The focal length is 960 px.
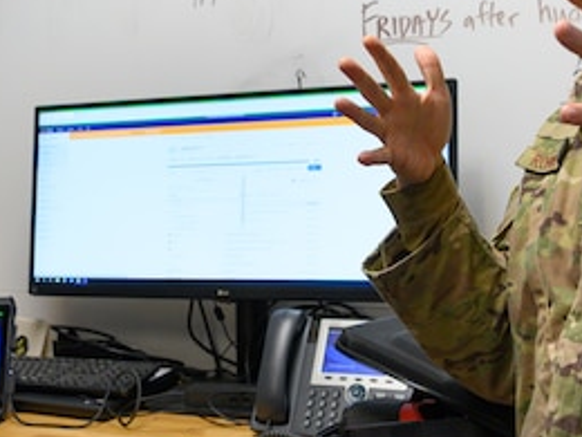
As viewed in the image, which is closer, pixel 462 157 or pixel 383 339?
pixel 383 339

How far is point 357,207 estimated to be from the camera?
1773 mm

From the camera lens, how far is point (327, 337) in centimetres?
168

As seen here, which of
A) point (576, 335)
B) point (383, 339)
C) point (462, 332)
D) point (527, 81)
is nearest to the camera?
point (576, 335)

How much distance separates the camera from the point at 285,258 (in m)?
1.82

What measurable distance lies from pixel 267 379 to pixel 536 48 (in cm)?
79

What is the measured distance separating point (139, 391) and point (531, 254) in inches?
39.1

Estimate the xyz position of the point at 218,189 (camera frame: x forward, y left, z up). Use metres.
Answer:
(1.86, 0.14, 0.06)

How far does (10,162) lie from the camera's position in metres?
2.21

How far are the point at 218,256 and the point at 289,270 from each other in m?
0.15

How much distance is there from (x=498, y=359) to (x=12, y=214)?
138cm

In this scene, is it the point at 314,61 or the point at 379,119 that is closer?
the point at 379,119

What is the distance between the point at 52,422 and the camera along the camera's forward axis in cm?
179

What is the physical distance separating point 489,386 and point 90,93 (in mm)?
1248

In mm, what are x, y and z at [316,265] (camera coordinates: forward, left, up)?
(1804, -45, -85)

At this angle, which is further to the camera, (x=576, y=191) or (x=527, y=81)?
(x=527, y=81)

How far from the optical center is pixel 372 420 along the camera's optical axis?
4.56 ft

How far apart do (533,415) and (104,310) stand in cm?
130

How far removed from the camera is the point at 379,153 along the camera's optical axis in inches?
43.9

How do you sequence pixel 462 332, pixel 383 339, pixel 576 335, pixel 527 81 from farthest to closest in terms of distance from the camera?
pixel 527 81
pixel 383 339
pixel 462 332
pixel 576 335

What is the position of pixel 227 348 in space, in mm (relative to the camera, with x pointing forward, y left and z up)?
(2087, 140, -277)

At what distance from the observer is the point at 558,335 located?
1003 millimetres

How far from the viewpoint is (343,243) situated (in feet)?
5.87
